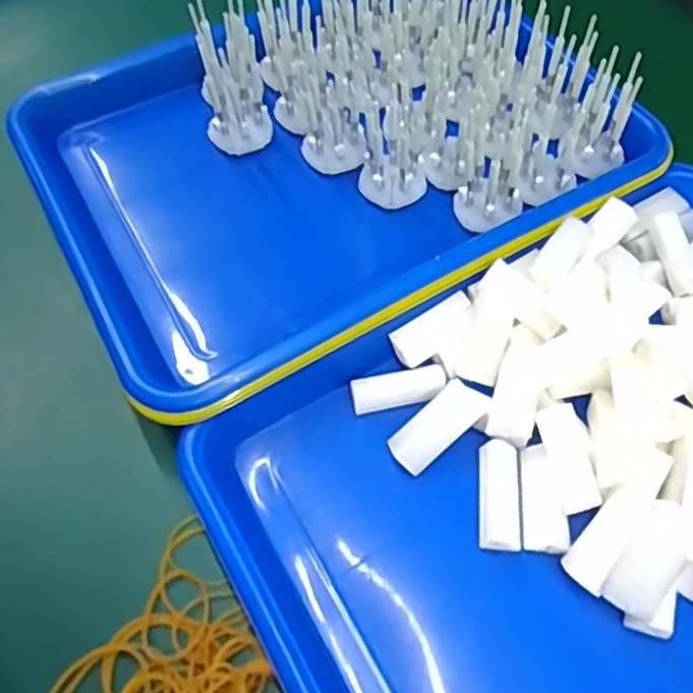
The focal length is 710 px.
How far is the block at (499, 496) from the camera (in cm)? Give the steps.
Edge pixels: (499, 439), (499, 551)
True span ~ 5.1 cm
Apparent span = 551 - 439 = 112 px
Depth = focal length * true span / apparent span = 710 * 5.1 / 112 = 32.3 cm
